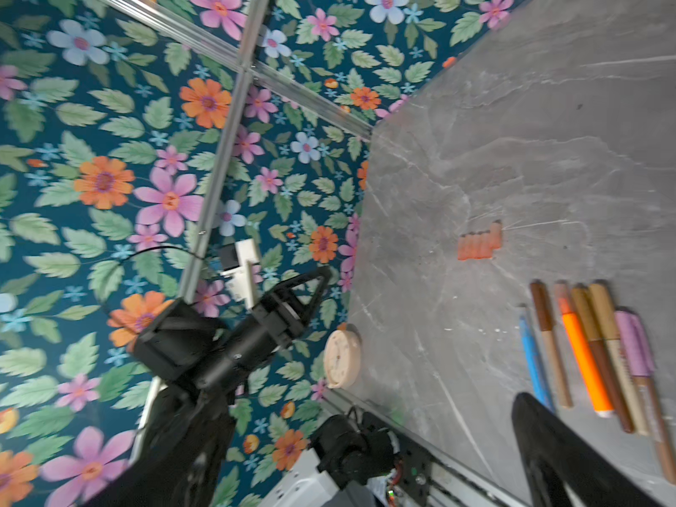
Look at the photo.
how about point (174, 284), is it farther than 300 millimetres from the camera Answer: Yes.
Estimate the real-world distance between point (642, 187) and point (649, 94). Tell me briefly. Answer: The distance is about 103 millimetres.
In this image, which is closer: point (61, 161) or point (649, 94)? Tell me briefly. Answer: Pretty sure it's point (649, 94).
Now determine: point (642, 187) or point (54, 170), which is farther from the camera? Tell me briefly. Answer: Point (54, 170) is deeper.
